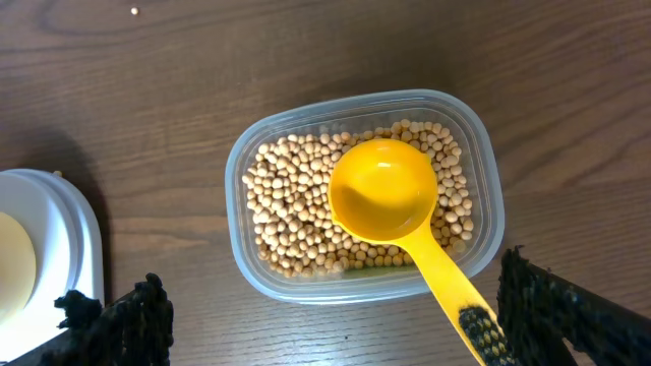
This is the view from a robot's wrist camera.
what's the side-to-side gap from the fingers to the yellow scoop @ (382, 193)
Answer:
1.5 inches right
Teleop check — nudging the hand 12 inches forward, would it still be short of the yellow scoop @ (382, 193)? Return a boolean.
Answer:
false
